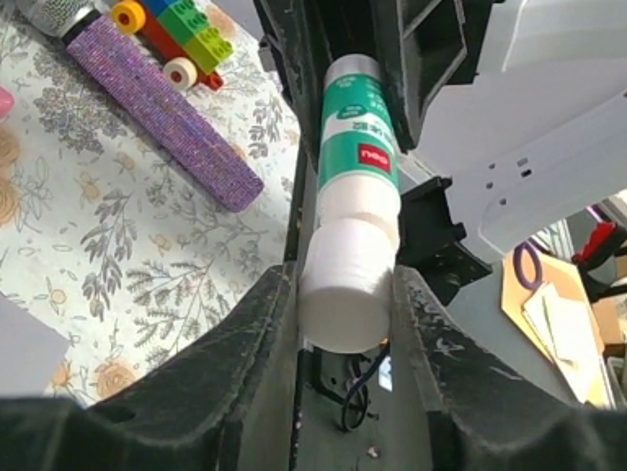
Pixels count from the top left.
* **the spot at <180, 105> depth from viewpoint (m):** 0.550
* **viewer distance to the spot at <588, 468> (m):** 0.037
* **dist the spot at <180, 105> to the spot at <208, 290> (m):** 0.145
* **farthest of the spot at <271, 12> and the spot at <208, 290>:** spot at <208, 290>
